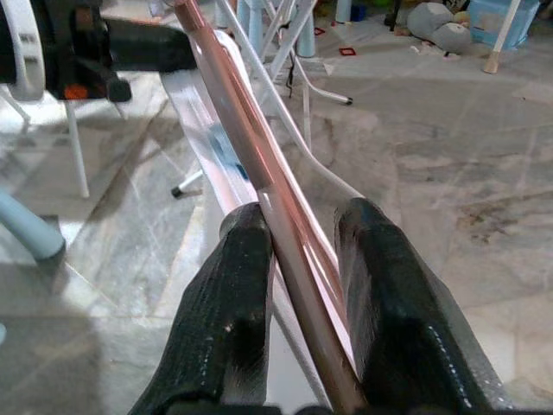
nearer of the point at (491, 222) and the point at (518, 313) = point at (518, 313)
the point at (500, 280) depth (m) = 0.927
depth difference (the point at (36, 269) farther than the point at (412, 264)) (m) = 0.899
the point at (459, 254) z distance from camera (m) = 0.977
